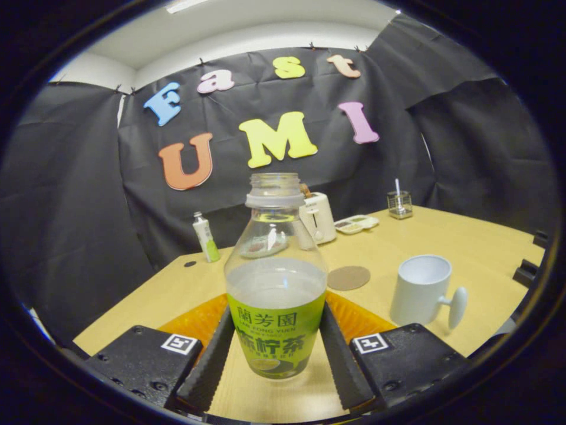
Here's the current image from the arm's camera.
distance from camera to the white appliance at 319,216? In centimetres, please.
56.0 cm
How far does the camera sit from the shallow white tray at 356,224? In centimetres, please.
65.1 cm
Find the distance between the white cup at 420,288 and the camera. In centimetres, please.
15.2 cm
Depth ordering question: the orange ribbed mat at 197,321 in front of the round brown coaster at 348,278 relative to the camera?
yes
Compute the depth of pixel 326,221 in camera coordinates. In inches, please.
22.2 in
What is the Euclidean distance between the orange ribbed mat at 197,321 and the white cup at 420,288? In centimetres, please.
21.7 cm
